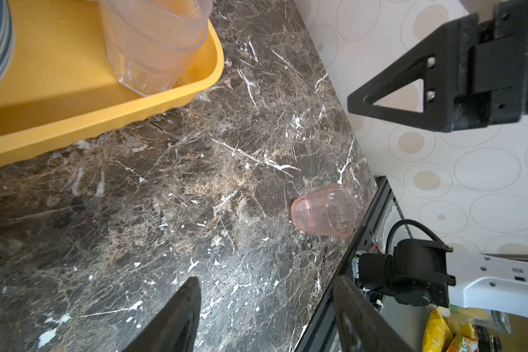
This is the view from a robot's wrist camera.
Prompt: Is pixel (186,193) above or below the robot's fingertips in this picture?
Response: Pixel (186,193) appears above the robot's fingertips in the picture.

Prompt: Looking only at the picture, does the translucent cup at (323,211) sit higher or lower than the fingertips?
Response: The translucent cup at (323,211) is higher in the picture.

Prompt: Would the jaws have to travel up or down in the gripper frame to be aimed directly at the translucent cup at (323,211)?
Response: In the gripper frame, pointing straight at the translucent cup at (323,211) requires the gripper to move down.

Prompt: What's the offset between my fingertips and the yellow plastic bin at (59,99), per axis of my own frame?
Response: The yellow plastic bin is 187mm to the left, 66mm up and 131mm forward.

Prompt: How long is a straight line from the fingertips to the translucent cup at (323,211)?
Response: 198mm away.

